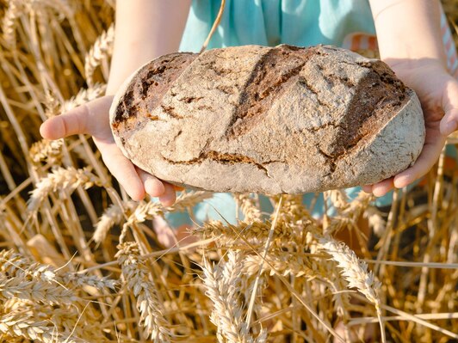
[request] Can u tell how long the loaf of bread is
Use a full sentence.
[reply] A ruler laid along the loaf of bread would read about 27.5 cm.
